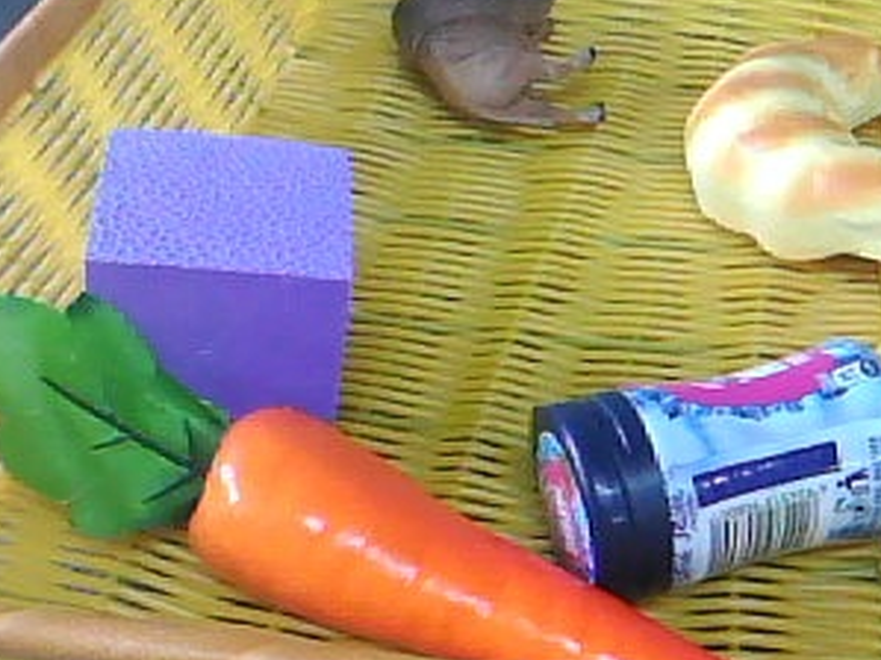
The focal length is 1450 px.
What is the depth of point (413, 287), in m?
0.435
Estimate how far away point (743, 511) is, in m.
0.319
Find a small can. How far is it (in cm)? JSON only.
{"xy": [690, 481], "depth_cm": 31.5}
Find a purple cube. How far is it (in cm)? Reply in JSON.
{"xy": [219, 248], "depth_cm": 33.6}
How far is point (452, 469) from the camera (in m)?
0.377
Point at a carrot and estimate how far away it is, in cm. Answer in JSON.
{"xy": [316, 525], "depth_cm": 31.0}
